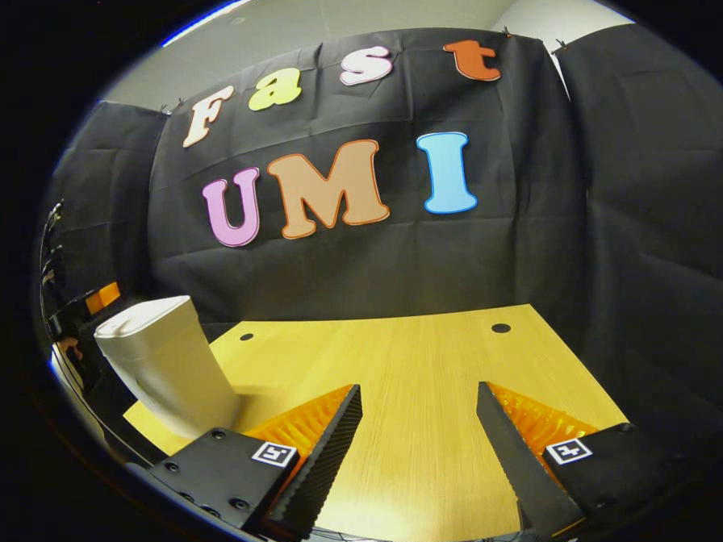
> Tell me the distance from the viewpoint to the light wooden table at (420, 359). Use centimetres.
61.7cm.
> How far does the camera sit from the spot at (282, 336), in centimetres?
86.6cm.
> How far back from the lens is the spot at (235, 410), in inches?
18.3in.
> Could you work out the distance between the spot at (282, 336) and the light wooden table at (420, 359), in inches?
19.2in.
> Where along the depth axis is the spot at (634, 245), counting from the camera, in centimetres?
45.6cm.
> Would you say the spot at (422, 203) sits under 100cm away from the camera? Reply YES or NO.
YES.
